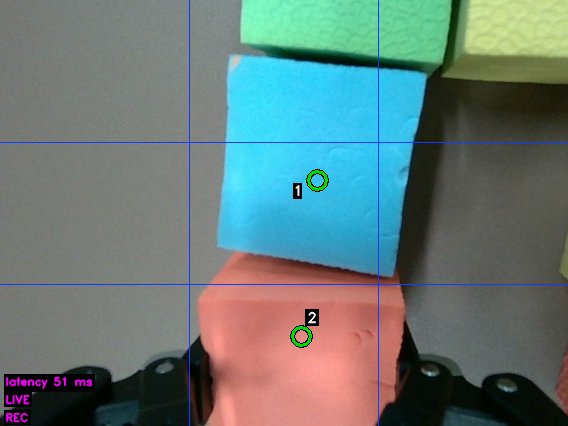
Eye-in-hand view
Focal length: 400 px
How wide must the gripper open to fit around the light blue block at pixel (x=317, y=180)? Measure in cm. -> 5.7 centimetres
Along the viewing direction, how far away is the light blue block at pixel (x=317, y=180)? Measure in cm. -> 12.4 centimetres
